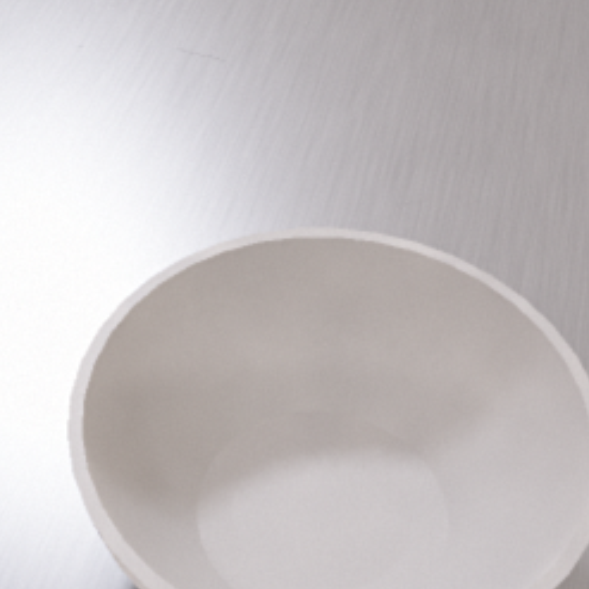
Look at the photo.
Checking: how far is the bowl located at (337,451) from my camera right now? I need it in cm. 25.2 centimetres
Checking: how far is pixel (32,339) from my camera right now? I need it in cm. 27.6 centimetres
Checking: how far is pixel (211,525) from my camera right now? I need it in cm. 23.5 centimetres
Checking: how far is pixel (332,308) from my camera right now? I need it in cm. 25.8 centimetres
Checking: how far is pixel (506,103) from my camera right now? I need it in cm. 36.1 centimetres
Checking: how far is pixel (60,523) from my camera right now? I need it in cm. 23.7 centimetres
